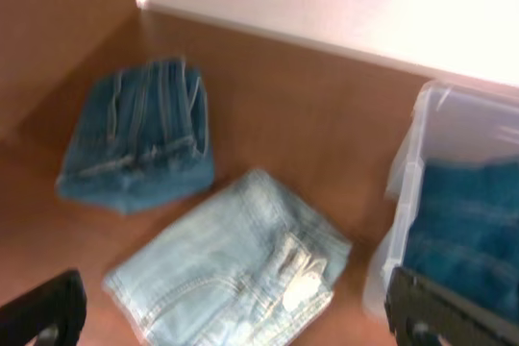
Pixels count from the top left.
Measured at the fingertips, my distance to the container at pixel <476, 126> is four hundred thirty millimetres.
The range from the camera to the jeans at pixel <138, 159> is four hundred nineteen millimetres.
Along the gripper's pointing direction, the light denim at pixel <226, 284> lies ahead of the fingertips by one hundred ninety-four millimetres.
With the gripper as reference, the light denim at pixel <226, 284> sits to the left.
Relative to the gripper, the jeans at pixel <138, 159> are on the left.
